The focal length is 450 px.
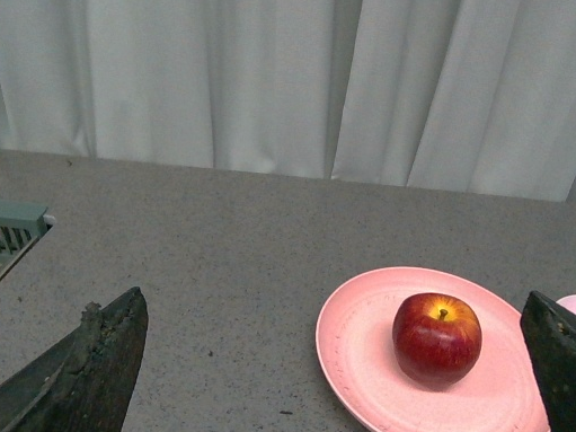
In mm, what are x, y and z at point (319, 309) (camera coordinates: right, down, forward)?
(35, 105, 503)

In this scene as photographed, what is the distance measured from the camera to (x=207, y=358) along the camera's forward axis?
0.44 meters

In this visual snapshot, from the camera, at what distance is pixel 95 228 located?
618 millimetres

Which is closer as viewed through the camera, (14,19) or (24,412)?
(24,412)

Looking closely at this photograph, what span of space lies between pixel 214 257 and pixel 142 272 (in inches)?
3.52

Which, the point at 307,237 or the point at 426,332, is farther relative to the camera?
the point at 307,237

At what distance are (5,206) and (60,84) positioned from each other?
23.1 cm

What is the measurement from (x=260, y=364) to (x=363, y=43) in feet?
1.49

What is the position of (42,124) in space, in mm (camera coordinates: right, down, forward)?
(-426, -158, 778)

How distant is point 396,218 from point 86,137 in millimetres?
554

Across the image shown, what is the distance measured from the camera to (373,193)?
737 mm

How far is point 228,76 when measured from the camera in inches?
27.58

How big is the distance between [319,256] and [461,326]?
233 mm

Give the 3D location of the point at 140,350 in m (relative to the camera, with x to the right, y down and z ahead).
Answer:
(-0.032, 0.029, 0.096)

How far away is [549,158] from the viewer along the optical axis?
713 mm

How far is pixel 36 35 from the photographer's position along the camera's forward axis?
2.281 ft

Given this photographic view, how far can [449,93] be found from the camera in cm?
65.7

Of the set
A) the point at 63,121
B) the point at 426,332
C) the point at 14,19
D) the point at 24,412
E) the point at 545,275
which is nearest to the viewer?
the point at 24,412

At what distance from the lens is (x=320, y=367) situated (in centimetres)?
43.6

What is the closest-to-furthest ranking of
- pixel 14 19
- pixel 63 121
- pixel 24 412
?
pixel 24 412 → pixel 14 19 → pixel 63 121

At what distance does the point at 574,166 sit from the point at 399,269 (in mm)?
412

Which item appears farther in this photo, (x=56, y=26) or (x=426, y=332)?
(x=56, y=26)

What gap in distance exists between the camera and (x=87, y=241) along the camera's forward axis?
1.937 feet
